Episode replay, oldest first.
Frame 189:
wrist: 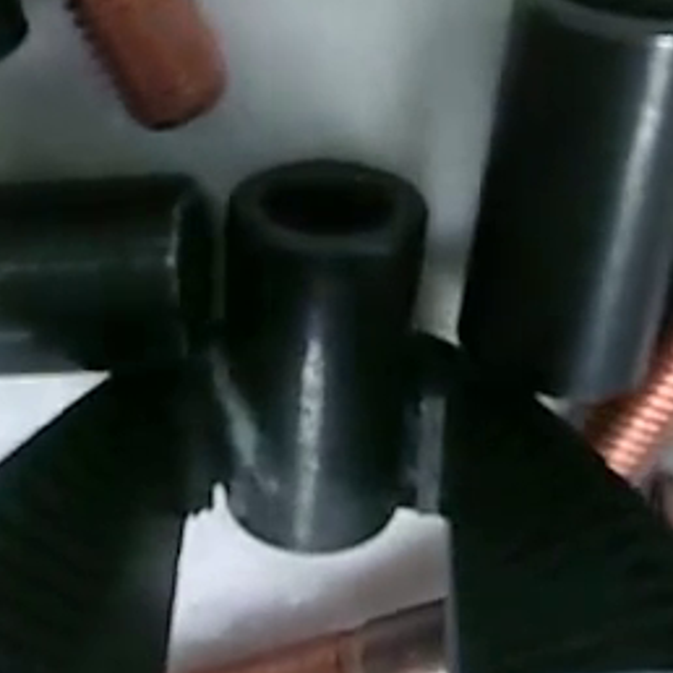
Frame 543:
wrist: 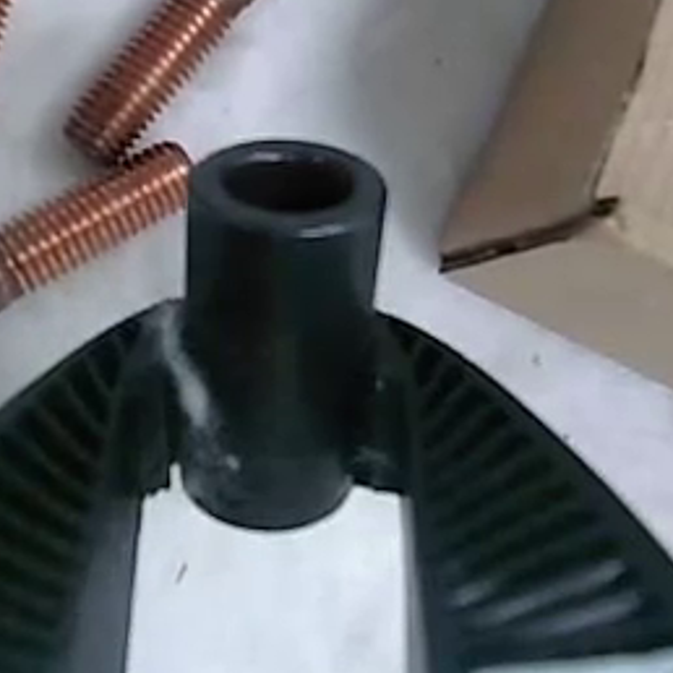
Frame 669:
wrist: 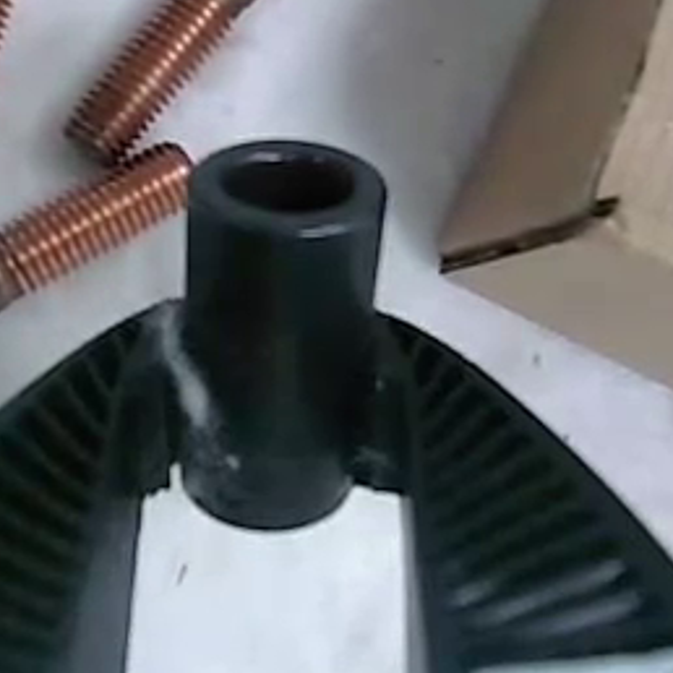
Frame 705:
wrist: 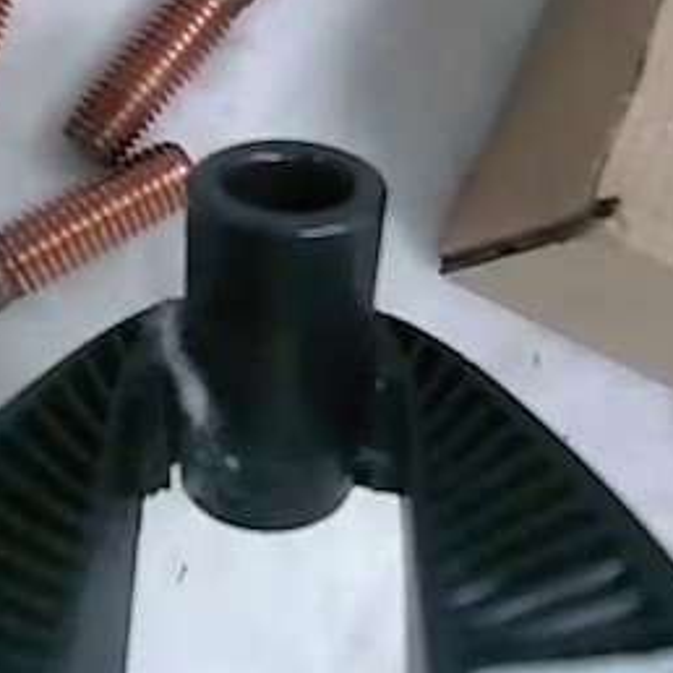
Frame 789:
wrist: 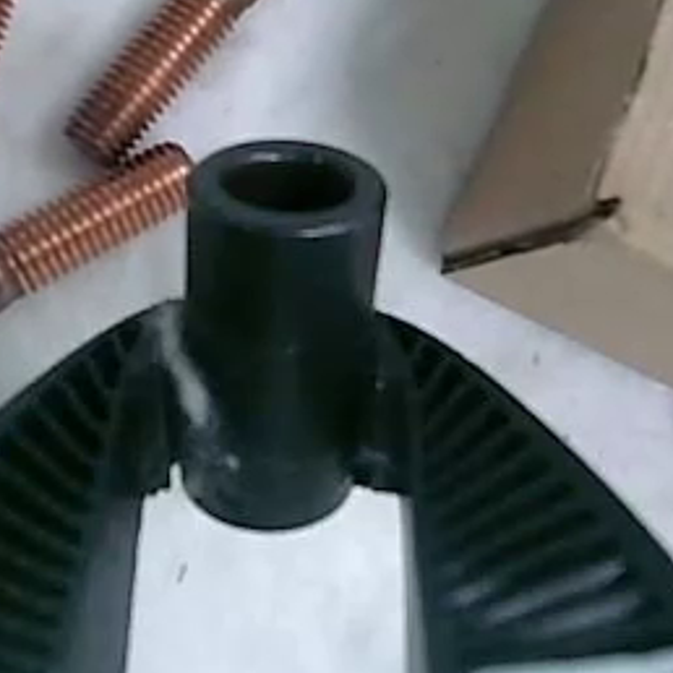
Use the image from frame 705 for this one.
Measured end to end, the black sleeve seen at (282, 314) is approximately 4.3cm.
